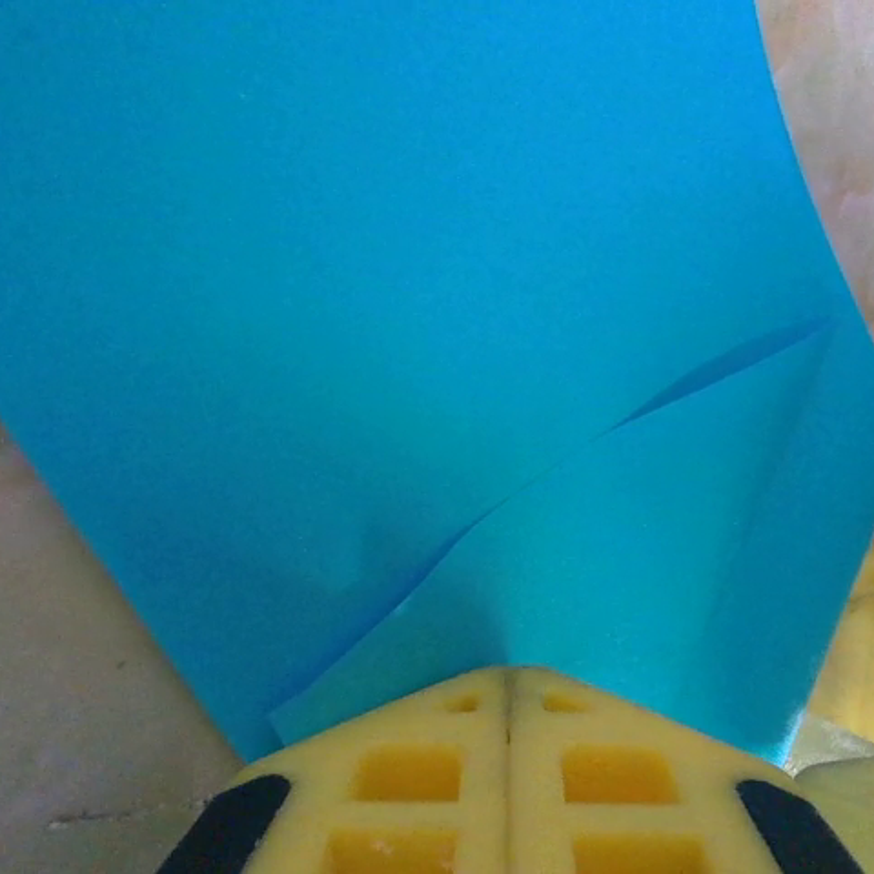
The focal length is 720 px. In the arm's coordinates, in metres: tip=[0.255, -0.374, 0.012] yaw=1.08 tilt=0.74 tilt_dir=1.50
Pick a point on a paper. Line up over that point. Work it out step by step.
Paper: pixel (465, 328)
Where the gripper would land: (509, 660)
Gap right in the picture: about -0.009 m
Gap up in the picture: about 0.044 m
Picture right, in the arm's axes = (cos(yaw), sin(yaw)) = (cos(1.08), sin(1.08)) = (0.471, 0.882)
Picture up, in the arm's axes = (-sin(yaw), cos(yaw)) = (-0.882, 0.471)
Move = gap right * picture right + gap up * picture up = -0.009 * (0.471, 0.882) + 0.044 * (-0.882, 0.471) = (-0.043, 0.013) m
Goal = tip + move = (0.255, -0.374) + (-0.043, 0.013) = (0.212, -0.361) m
Length of the move = sqrt((-0.043)^2 + 0.013^2) = 0.045 m
Already lined up (within 0.02 m)? 0.045 >= 0.02, so no
